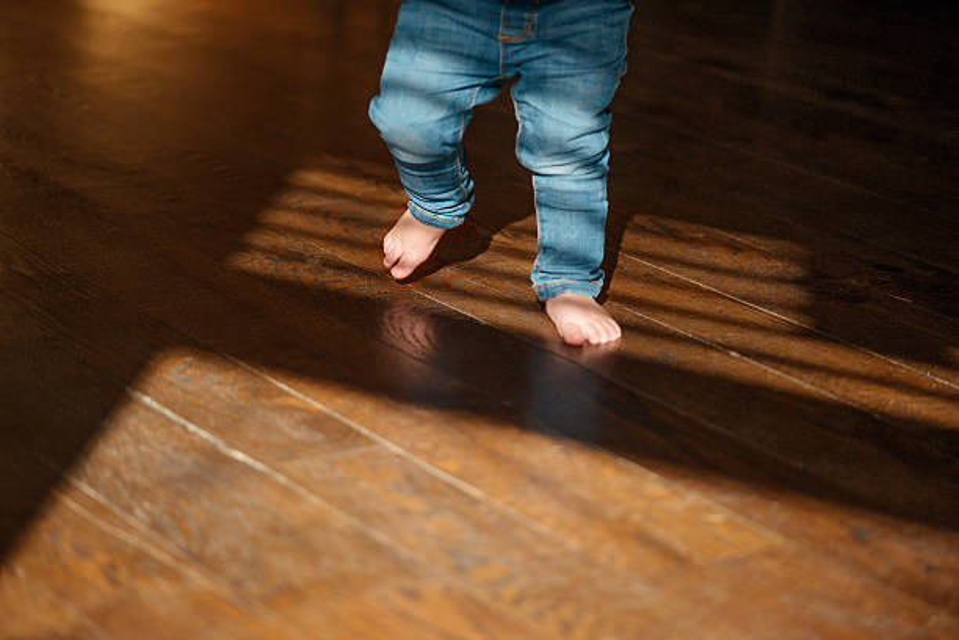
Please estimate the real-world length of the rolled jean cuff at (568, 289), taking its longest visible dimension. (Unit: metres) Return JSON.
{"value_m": 0.08}
